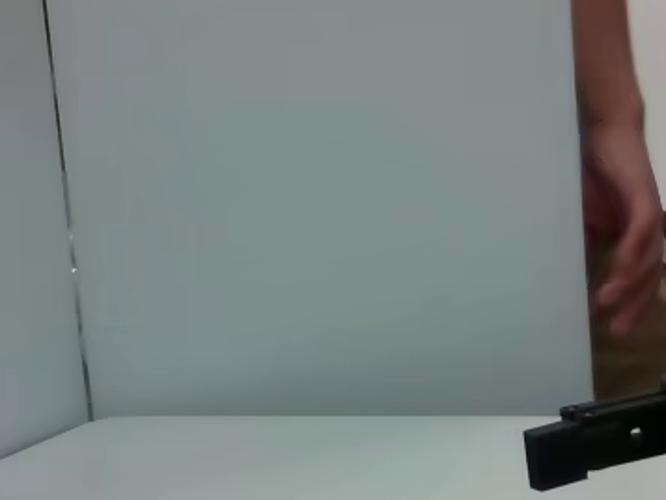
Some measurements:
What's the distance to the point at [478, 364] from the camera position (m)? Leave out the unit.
0.761
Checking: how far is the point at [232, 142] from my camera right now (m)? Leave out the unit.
0.804
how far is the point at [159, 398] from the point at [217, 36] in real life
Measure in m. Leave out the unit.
0.269
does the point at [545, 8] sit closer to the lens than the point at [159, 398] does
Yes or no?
Yes
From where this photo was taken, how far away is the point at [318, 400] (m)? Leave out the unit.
0.801
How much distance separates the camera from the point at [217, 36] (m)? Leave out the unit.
0.799
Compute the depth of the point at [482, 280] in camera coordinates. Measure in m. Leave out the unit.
0.755
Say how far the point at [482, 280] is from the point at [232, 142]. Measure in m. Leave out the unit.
0.199
